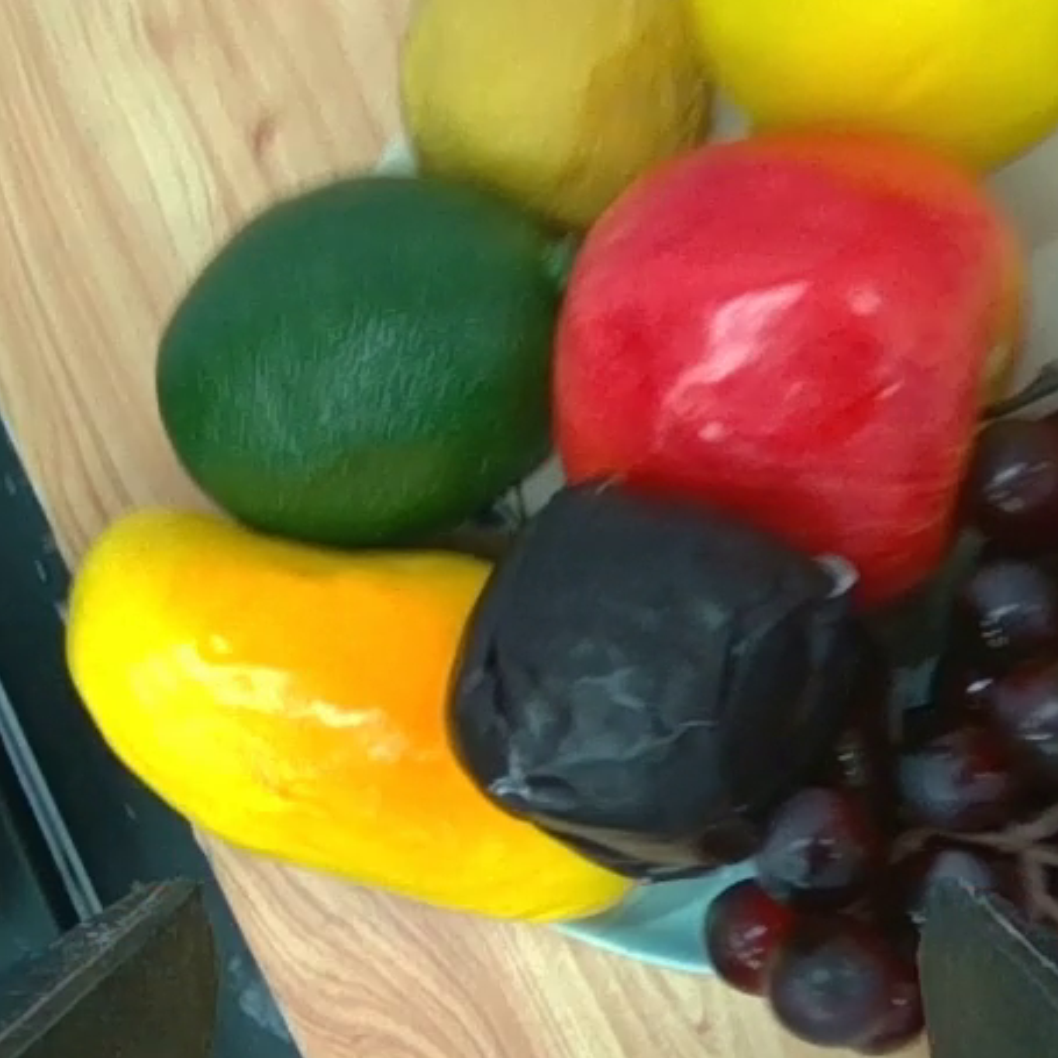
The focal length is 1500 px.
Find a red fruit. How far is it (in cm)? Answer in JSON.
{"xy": [784, 305], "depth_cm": 22.0}
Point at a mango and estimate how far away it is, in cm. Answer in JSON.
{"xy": [270, 703], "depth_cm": 25.8}
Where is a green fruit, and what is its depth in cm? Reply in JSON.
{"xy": [366, 354], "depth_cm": 25.4}
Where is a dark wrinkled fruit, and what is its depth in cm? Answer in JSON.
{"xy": [656, 668], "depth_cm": 20.9}
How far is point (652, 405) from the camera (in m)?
0.230
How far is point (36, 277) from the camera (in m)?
0.353
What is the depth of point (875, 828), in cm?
23.9
